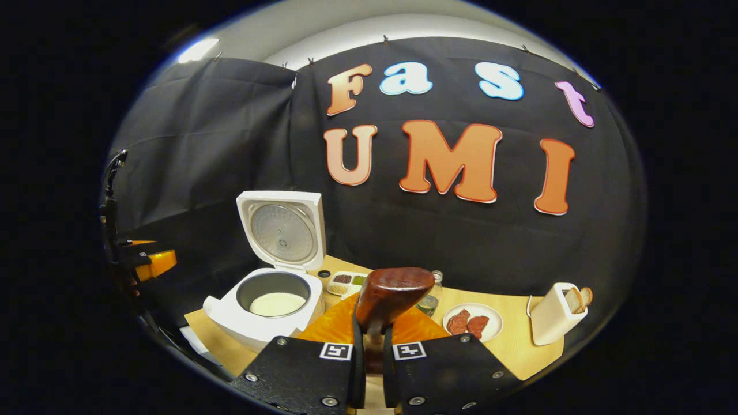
- Farther one, the point at (287, 316) or the point at (343, 274)?
= point at (343, 274)
- how far away is the point at (364, 229) from the point at (332, 234)
Answer in cm.
= 20.8
- Quick one: depth of the point at (364, 229) in cm?
= 82.4
